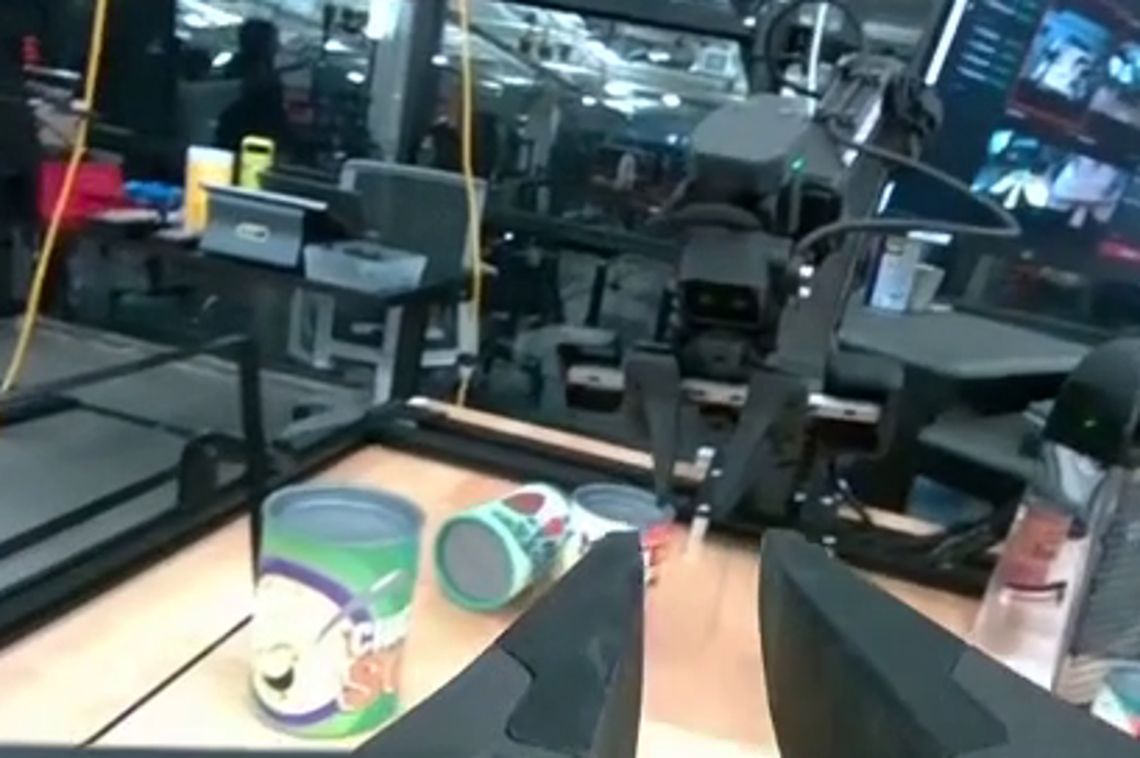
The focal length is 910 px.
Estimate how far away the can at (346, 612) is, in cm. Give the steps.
True size: about 6.0 cm
Endpoints: (254, 604), (409, 619)
Apparent size = sqrt((409 - 254)^2 + (619 - 604)^2) = 156 px
Depth = focal length * true size / apparent size = 910 * 6.0 / 156 = 35.0 cm
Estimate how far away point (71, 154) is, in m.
2.187
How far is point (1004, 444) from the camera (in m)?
1.070
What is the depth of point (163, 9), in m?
3.399
